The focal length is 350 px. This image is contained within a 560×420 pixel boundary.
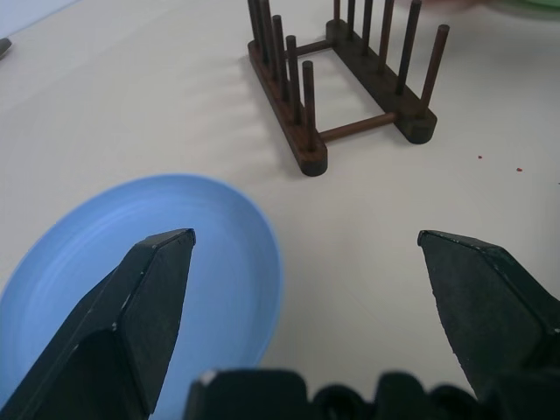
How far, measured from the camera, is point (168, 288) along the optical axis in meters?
0.08

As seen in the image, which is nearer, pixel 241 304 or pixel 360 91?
pixel 241 304

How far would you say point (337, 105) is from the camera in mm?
325

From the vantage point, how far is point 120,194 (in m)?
0.27

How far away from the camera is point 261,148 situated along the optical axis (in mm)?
302

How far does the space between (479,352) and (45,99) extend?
484 mm

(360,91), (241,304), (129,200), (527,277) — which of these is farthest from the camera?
(360,91)

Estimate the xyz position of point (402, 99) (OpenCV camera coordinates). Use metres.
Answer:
(0.107, -0.098, 0.293)

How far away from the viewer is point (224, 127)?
326 mm

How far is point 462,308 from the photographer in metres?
0.08

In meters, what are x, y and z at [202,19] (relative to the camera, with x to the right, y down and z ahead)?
(-0.103, -0.263, 0.460)

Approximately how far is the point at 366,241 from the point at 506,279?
0.16 meters

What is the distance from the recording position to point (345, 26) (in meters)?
0.38

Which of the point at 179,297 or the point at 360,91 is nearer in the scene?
the point at 179,297

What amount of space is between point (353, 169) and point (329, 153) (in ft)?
0.09

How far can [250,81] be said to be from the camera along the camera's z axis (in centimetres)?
36.5

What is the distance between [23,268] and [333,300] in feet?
0.70

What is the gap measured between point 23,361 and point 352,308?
8.08 inches

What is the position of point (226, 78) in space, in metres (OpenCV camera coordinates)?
(-0.058, -0.148, 0.375)

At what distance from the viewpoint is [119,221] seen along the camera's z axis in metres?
0.27

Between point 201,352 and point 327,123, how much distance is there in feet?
0.71

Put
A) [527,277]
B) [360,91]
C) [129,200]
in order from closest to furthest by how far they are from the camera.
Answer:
1. [527,277]
2. [129,200]
3. [360,91]

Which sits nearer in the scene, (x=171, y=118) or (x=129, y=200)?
(x=129, y=200)
